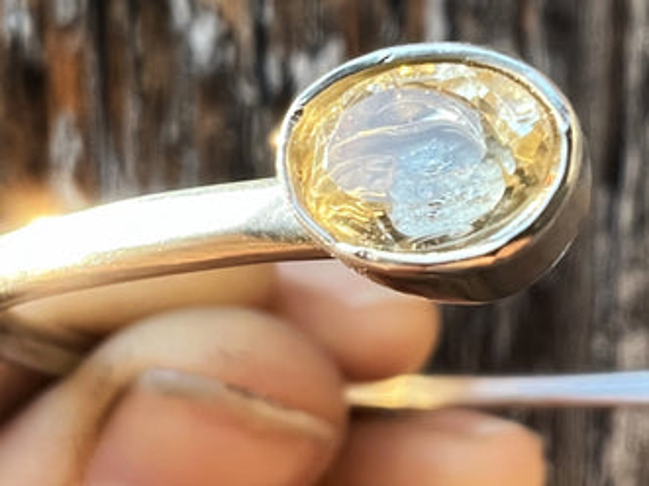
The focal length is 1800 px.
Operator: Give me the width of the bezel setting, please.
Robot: 1.6cm
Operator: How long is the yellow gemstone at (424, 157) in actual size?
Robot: 1.4cm
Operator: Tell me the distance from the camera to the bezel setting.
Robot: 8.9cm
